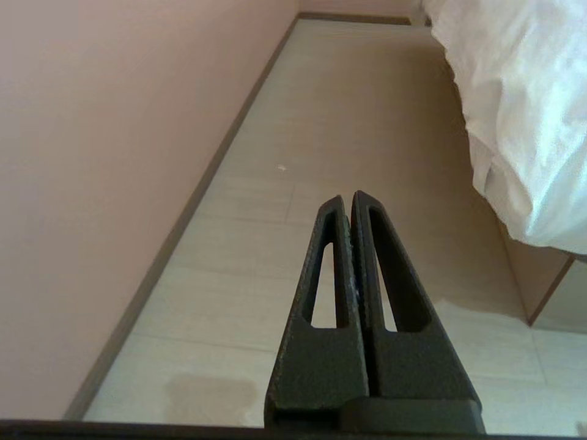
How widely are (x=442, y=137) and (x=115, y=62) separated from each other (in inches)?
44.18

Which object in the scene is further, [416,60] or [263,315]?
[416,60]

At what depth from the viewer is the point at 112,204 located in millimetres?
770

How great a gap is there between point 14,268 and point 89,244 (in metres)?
0.16

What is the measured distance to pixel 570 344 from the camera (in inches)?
32.01

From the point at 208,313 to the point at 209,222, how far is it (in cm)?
30.3

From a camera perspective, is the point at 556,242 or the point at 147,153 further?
the point at 147,153

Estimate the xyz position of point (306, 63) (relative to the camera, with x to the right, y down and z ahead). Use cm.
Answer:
(6.6, -76.9, 196.0)

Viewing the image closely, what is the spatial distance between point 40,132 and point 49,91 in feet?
0.21

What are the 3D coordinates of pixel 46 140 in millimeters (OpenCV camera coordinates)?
(-358, -116, 598)

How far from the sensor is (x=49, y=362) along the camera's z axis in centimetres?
64.7

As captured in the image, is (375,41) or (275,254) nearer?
(275,254)

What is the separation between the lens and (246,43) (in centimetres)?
149.0

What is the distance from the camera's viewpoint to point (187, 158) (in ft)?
3.56

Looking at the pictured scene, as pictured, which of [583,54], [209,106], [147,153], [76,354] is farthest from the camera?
[209,106]

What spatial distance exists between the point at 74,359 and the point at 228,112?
916mm

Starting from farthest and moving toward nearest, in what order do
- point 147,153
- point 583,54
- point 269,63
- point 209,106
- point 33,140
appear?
point 269,63
point 209,106
point 147,153
point 33,140
point 583,54

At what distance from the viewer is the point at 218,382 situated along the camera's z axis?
0.78m

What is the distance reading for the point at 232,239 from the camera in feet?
3.50

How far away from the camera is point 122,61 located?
761mm

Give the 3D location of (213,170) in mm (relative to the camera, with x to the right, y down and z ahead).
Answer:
(-248, -155, 1263)

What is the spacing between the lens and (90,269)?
0.73 meters

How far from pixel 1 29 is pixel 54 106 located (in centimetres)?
11.8
